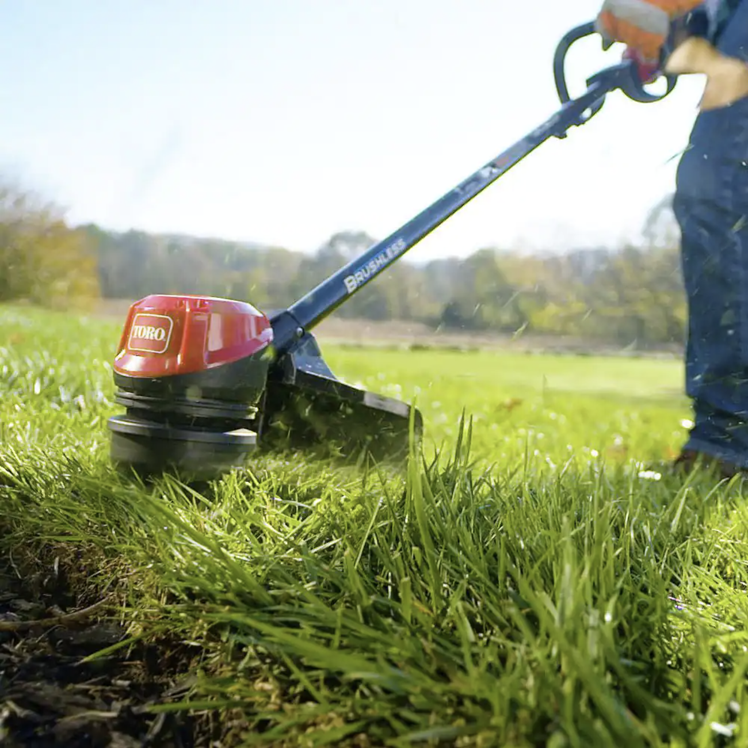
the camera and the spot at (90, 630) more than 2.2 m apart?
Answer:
no
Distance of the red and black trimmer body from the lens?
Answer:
The red and black trimmer body sits about 1.46 m away.
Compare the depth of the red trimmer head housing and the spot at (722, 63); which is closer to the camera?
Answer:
The red trimmer head housing.
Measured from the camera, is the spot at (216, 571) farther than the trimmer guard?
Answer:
no
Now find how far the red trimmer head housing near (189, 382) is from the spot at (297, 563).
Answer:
About 0.24 m, straight-line.
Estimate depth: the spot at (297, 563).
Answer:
1.23 m from the camera.
